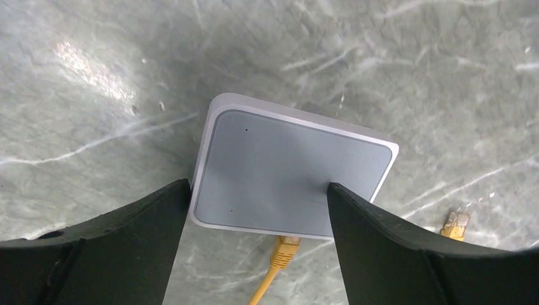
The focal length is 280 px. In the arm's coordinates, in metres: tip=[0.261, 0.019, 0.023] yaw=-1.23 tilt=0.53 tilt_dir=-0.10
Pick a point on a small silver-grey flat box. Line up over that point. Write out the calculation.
Small silver-grey flat box: pixel (293, 165)
Where the gripper would land: (257, 186)
Offset right in the image ≈ 0.017 m
Offset up in the image ≈ 0.015 m
Image right, in the arm's axes = (cos(yaw), sin(yaw)) = (cos(-1.23), sin(-1.23)) = (0.334, -0.942)
Image up, in the arm's axes = (-sin(yaw), cos(yaw)) = (0.942, 0.334)
Move = offset right · image right + offset up · image up = 0.017 · (0.334, -0.942) + 0.015 · (0.942, 0.334) = (0.020, -0.011) m
New position = tip + move = (0.261, 0.019) + (0.020, -0.011) = (0.281, 0.008) m
Distance to move = √(0.020² + (-0.011)²) = 0.023 m
Lined up before moving (within 0.02 m)? 0.023 ≥ 0.02, so no
